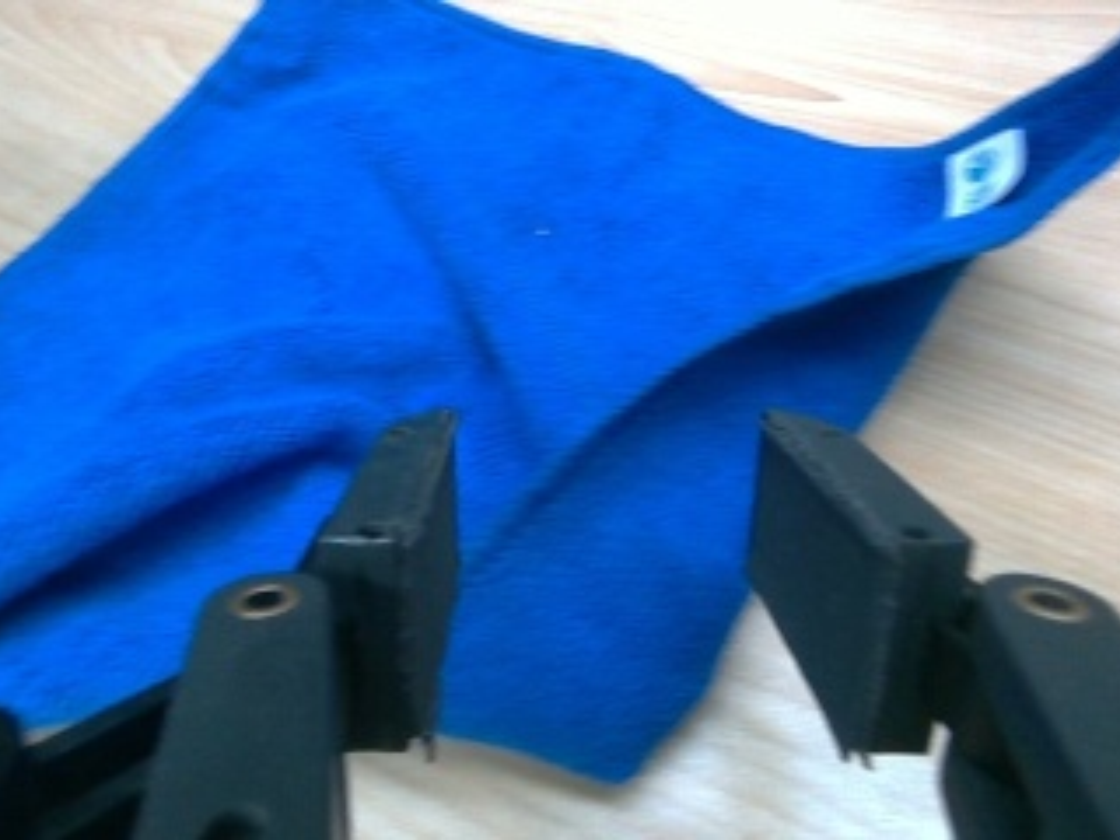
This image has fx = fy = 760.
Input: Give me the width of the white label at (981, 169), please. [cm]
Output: 1.9
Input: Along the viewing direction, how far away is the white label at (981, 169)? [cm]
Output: 18.3
